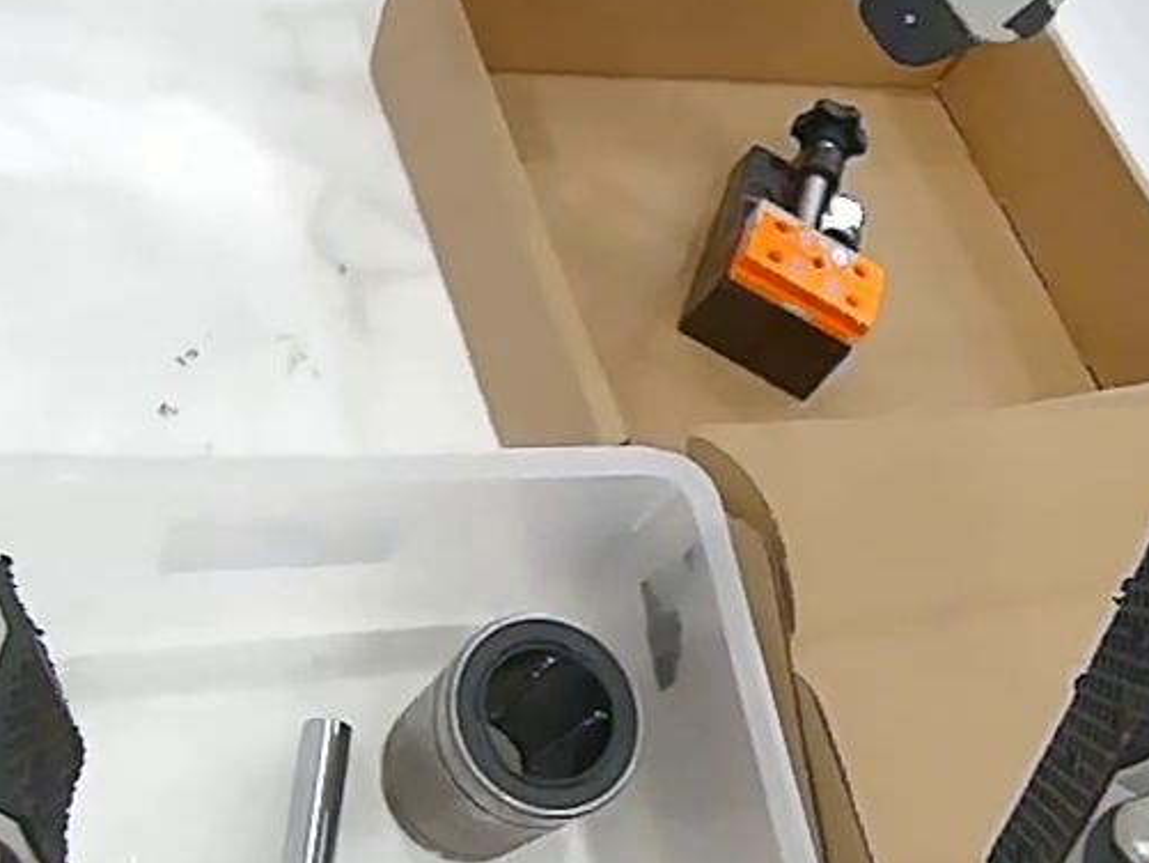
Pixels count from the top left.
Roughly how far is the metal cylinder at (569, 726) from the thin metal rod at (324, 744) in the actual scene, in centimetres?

Roughly 7.2 centimetres.

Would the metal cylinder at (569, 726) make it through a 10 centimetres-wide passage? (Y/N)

Y

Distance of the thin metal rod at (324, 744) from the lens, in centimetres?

31.1 centimetres, roughly.

